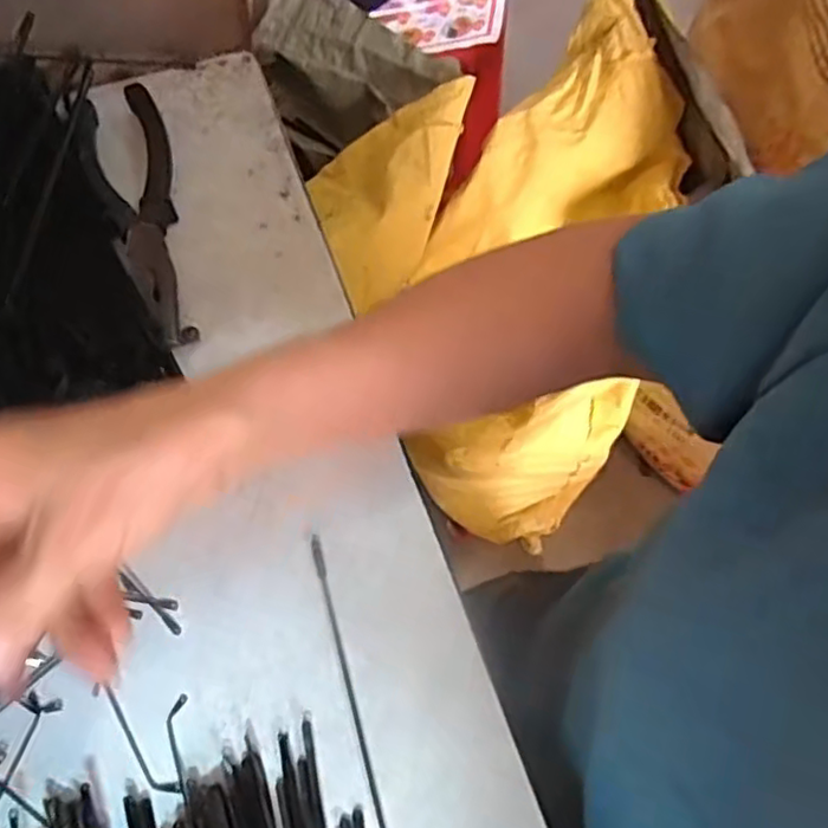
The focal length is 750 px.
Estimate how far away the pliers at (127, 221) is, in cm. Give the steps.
Edges: (90, 101), (181, 345)
Actual size parallel to the image plane ≈ 14.2 cm
Size in pixels = √((181 − 90)² + (345 − 101)²) = 260 px
Depth = focal length × actual size / size in pixels = 750 × 14.2 / 260 = 41.0 cm
